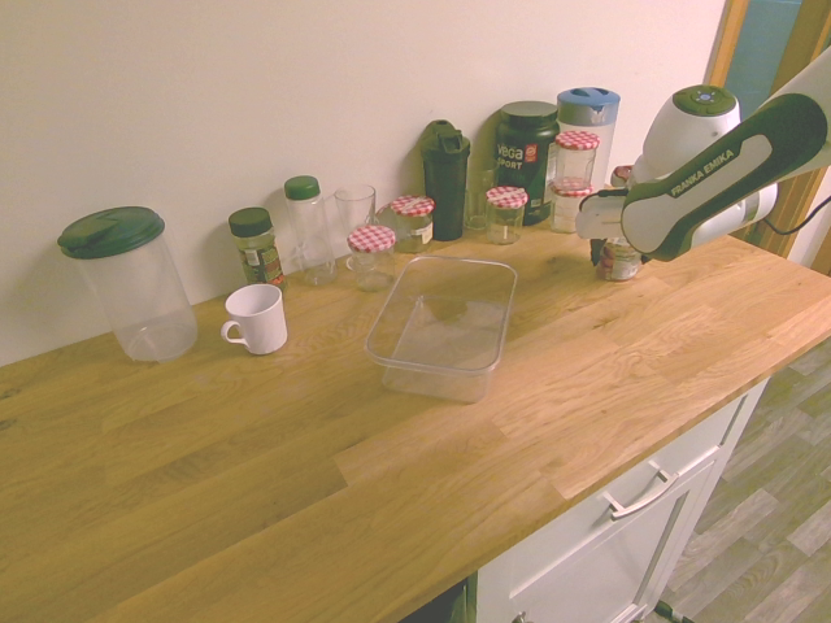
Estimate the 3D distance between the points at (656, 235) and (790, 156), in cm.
16.3
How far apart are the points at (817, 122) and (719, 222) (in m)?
0.176
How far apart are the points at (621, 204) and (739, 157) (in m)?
0.280
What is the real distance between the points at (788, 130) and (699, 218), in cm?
12.2
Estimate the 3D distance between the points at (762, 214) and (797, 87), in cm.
21.4
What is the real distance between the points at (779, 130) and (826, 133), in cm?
3.2
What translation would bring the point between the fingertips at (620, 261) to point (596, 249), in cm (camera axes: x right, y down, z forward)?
-5.9, -1.4, -5.2
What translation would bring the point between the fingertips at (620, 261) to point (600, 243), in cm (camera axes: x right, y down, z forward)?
-5.9, -2.3, -6.8
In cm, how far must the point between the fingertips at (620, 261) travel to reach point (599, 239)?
10.4
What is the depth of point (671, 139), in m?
0.621
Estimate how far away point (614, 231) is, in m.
0.799
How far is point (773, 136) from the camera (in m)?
0.440
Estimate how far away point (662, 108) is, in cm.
62.7
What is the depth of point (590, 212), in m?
0.761
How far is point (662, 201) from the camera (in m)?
0.567
